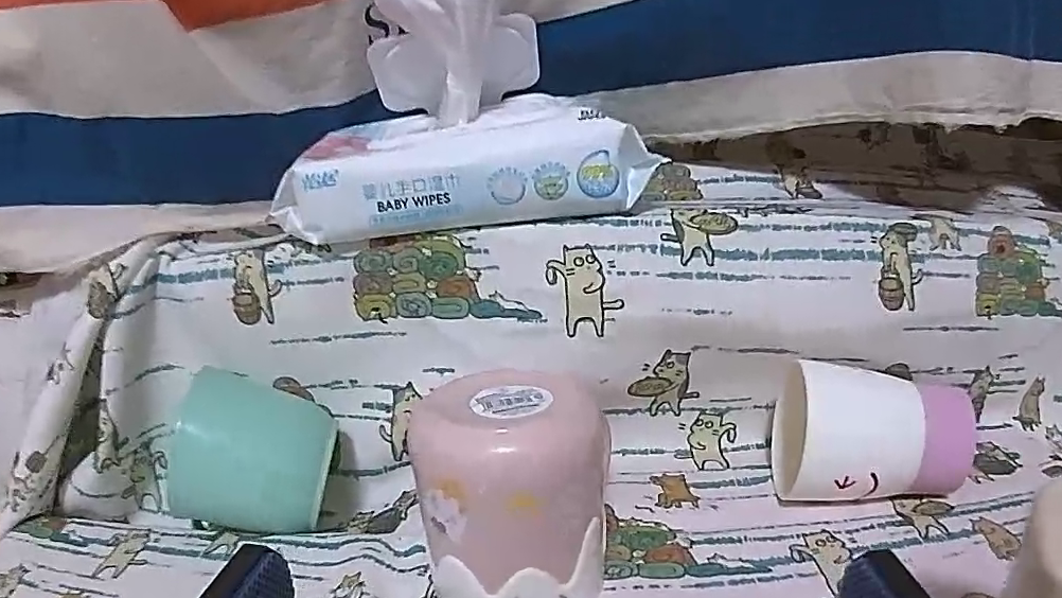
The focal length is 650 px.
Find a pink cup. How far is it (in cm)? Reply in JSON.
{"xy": [509, 451], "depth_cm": 24.6}
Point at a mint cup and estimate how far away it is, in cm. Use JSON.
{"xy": [249, 451], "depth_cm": 32.7}
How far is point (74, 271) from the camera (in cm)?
33.8
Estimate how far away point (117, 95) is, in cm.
31.6
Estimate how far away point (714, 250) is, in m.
0.36
